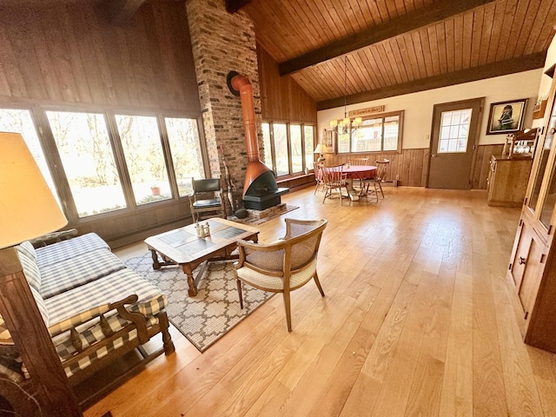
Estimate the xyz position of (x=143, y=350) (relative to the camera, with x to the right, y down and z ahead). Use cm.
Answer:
(-95, 100, 157)

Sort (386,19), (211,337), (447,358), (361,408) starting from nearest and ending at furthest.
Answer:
1. (361,408)
2. (447,358)
3. (211,337)
4. (386,19)

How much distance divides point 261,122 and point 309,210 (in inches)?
95.3

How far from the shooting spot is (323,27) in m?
4.41

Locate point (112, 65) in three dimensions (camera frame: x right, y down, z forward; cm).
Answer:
(-238, -206, 320)

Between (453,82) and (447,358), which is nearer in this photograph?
(447,358)

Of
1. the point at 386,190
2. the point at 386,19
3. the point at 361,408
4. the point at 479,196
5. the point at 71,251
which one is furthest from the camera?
the point at 386,190

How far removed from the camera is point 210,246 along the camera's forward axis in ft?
7.32

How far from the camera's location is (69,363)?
3.72ft

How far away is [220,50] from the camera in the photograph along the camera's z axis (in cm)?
409

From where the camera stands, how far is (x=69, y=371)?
1.16m

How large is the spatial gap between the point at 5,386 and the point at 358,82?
24.3 feet

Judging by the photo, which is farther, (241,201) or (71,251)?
(241,201)

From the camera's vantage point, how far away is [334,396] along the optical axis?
3.91ft

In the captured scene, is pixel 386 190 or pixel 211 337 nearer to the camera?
pixel 211 337

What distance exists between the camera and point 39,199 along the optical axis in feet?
2.22

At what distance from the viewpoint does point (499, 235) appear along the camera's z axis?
2889mm

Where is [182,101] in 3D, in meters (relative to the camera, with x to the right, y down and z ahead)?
(-1.72, -1.92, 3.98)

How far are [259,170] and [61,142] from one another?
2861mm

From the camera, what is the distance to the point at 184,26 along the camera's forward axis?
3889 mm

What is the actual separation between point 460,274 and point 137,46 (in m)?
5.18

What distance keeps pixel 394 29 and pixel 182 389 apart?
18.8ft

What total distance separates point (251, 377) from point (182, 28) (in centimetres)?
509
